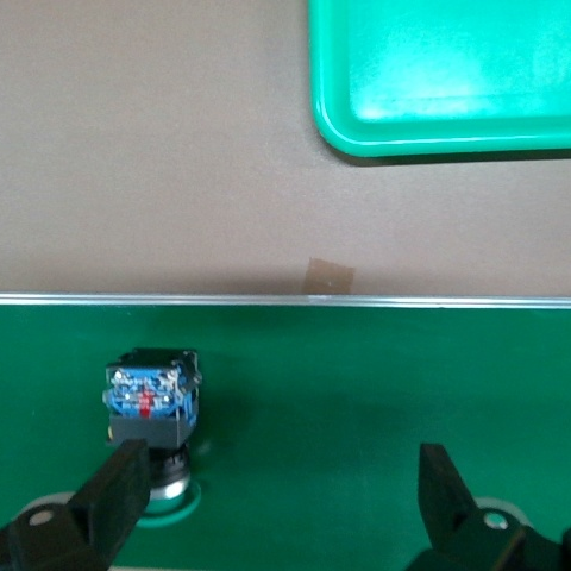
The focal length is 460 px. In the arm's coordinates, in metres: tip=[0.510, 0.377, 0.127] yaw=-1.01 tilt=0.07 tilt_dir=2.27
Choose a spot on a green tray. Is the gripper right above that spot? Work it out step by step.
Green tray: pixel (416, 76)
Going straight down, the gripper lands at: (304, 392)
Error right in the image ≈ 0.062 m
Error up in the image ≈ 0.166 m
Image right, in the arm's axes = (cos(yaw), sin(yaw)) = (cos(-1.01), sin(-1.01)) = (0.532, -0.847)
Image up, in the arm's axes = (-sin(yaw), cos(yaw)) = (0.847, 0.532)
Move = error right * image right + error up * image up = 0.062 * (0.532, -0.847) + 0.166 * (0.847, 0.532) = (0.174, 0.036) m
New position = tip + move = (0.510, 0.377) + (0.174, 0.036) = (0.684, 0.413) m
Distance to move = sqrt(0.174^2 + 0.036^2) = 0.178 m
Lined up (within 0.02 m)? 0.178 >= 0.02, so no
